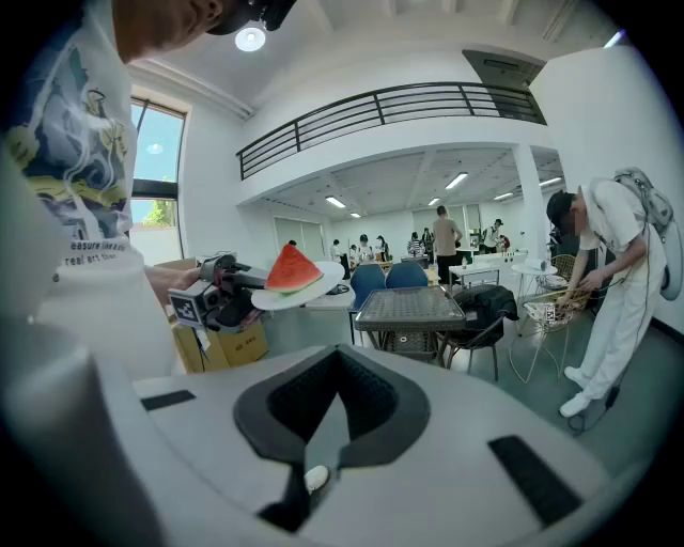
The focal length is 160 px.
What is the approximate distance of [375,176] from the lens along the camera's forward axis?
3369 mm

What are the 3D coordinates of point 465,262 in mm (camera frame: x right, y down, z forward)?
(1793, -69, 2009)

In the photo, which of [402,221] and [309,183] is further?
[402,221]

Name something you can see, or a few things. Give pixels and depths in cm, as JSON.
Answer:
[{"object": "watermelon", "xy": [294, 269], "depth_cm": 23.4}]

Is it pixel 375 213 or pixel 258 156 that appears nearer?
pixel 258 156

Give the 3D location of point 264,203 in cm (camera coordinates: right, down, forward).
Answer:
(-195.6, -161.4, 372.1)

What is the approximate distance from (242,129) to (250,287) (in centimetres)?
477.9

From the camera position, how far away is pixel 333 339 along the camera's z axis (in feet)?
6.370

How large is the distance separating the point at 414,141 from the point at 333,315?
2.981m

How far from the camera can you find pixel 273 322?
8.790 ft

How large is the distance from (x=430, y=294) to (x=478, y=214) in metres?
6.909

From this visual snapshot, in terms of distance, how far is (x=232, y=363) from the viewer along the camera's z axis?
4.105 feet

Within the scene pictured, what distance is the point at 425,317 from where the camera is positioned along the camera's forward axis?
78.5 cm

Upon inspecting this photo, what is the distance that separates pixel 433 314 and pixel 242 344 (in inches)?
67.89

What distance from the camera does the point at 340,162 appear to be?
2.166m

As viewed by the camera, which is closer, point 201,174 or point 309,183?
point 201,174

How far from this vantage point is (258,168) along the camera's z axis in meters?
2.808

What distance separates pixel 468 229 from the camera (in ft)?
18.284
